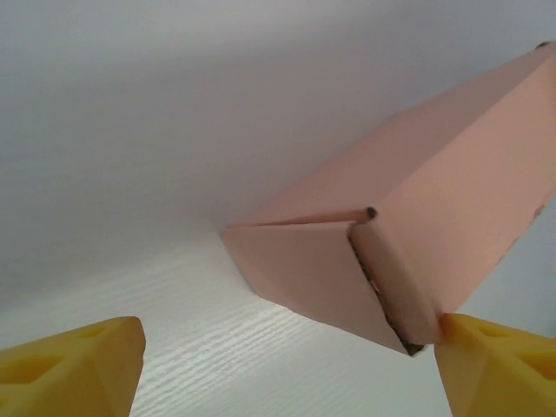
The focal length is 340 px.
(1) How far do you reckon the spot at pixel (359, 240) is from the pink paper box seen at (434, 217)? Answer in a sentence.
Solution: The direct distance between the spot at pixel (359, 240) and the pink paper box seen at (434, 217) works out to 2.5 centimetres.
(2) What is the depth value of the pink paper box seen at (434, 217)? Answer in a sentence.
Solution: The camera's distance to the pink paper box seen at (434, 217) comes out to 9.3 centimetres.
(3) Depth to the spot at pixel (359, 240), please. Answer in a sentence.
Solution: Measured from the camera, the spot at pixel (359, 240) is 8.4 centimetres away.
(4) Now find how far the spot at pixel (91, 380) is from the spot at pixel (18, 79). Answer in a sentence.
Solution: Measured point to point, the spot at pixel (18, 79) and the spot at pixel (91, 380) are 11.8 centimetres apart.
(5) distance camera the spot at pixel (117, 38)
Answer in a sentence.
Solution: The spot at pixel (117, 38) lies at roughly 14.6 centimetres from the camera.
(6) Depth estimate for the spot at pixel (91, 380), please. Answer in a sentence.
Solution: In camera coordinates, the spot at pixel (91, 380) has a depth of 7.1 centimetres.
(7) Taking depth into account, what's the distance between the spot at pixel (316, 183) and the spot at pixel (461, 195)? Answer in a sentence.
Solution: The spot at pixel (316, 183) and the spot at pixel (461, 195) are 6.5 centimetres apart.
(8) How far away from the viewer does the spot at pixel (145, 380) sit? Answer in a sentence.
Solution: As far as I can tell, the spot at pixel (145, 380) is 14.8 centimetres from the camera.
